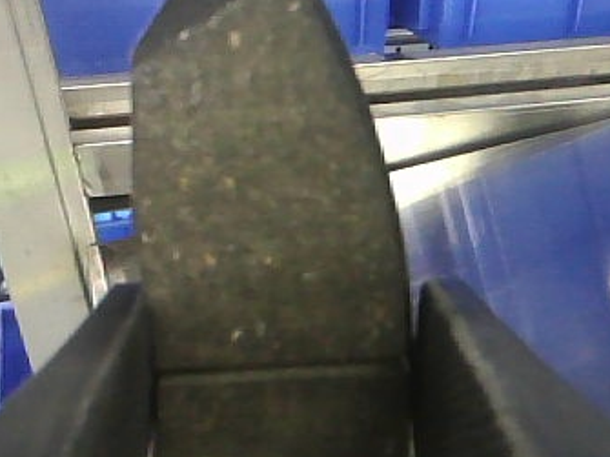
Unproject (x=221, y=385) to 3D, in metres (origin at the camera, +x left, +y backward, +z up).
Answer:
(0.010, -0.114, -0.019)

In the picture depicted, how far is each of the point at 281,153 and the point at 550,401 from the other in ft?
0.136

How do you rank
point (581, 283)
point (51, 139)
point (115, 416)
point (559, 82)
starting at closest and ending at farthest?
point (115, 416)
point (581, 283)
point (51, 139)
point (559, 82)

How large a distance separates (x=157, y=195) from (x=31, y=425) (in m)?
0.032

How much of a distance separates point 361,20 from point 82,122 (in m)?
0.260

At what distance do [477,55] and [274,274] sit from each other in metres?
0.623

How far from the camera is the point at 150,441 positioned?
114 mm

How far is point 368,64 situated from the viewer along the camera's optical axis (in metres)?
0.676

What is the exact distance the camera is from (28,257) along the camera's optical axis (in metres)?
0.604

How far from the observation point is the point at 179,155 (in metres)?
0.109

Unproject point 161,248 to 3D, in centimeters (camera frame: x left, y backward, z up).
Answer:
(1.8, -11.0, -0.2)

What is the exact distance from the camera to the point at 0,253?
0.597 m

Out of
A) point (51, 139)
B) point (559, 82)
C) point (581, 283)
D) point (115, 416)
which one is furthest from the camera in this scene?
point (559, 82)

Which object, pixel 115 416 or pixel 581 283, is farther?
pixel 581 283

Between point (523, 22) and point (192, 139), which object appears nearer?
point (192, 139)

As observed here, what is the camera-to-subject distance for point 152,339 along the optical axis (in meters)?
0.112

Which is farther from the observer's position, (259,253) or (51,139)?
(51,139)

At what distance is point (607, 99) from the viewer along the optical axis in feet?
2.319

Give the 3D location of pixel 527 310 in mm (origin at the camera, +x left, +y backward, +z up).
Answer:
(-120, -498, -44)

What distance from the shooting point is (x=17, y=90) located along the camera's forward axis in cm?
55.2

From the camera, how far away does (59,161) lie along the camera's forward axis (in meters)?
0.584

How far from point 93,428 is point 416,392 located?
0.045 metres
